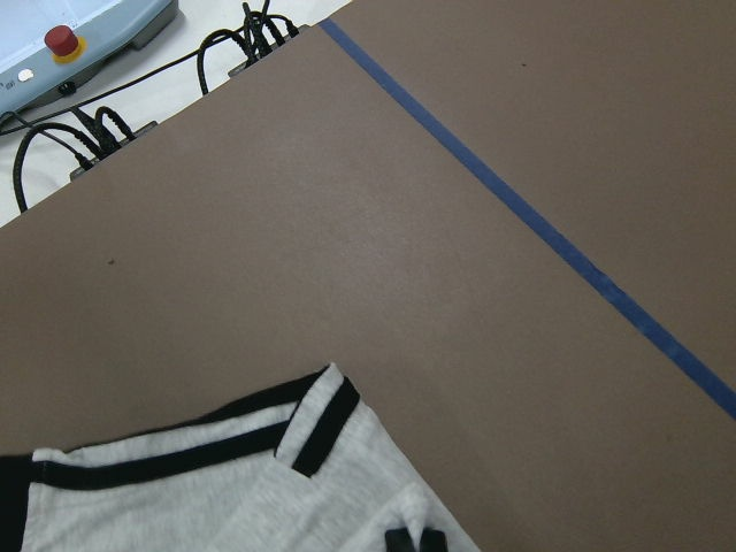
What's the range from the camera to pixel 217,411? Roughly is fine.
I'd say 11 inches.
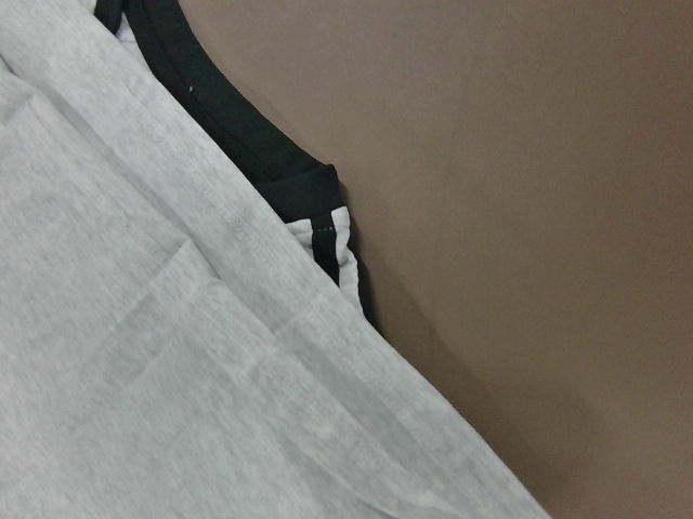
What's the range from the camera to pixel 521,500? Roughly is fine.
I'd say 8 inches.
